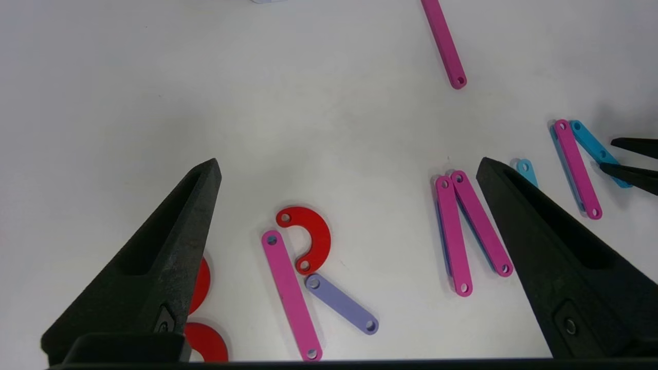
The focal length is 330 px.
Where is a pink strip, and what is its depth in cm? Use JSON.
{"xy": [563, 127], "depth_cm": 42.0}
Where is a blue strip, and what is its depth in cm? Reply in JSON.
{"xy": [586, 139], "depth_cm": 42.1}
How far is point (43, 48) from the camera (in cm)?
31.7
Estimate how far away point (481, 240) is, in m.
0.365
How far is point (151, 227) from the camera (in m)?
0.089
